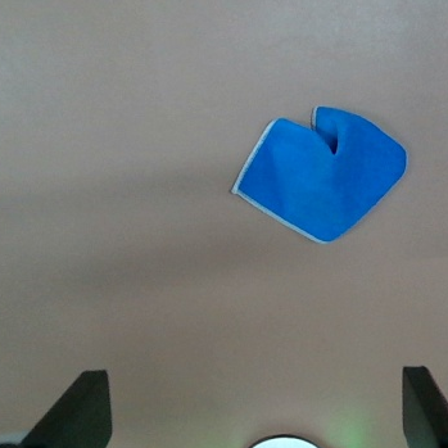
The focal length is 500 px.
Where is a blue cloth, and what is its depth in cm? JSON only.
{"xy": [318, 179], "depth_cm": 63.0}
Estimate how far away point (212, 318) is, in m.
0.688
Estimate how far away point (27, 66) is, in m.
0.609
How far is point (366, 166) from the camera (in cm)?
62.0
